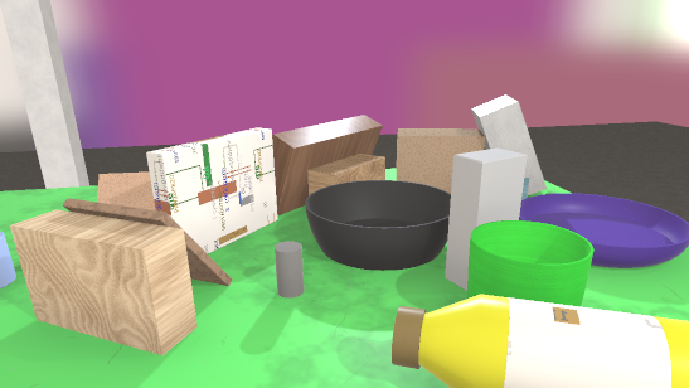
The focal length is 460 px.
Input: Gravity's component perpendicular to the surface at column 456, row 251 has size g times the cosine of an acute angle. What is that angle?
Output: 90 deg.
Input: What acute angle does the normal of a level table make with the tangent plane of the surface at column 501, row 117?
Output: 1 deg.
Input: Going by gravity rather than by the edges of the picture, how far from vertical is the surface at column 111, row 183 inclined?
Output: 35 deg.
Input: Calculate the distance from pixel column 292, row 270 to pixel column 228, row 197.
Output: 12.3 cm.
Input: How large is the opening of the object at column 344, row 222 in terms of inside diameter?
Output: 12.8 cm.
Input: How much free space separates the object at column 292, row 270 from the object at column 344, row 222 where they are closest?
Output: 3.6 cm.
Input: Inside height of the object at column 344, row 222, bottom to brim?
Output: 3.7 cm.
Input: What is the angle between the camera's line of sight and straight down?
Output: 73 deg.
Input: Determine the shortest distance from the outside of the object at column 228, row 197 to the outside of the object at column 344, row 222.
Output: 5.2 cm.
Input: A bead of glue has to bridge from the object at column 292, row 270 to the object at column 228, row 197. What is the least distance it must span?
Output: 9.2 cm.
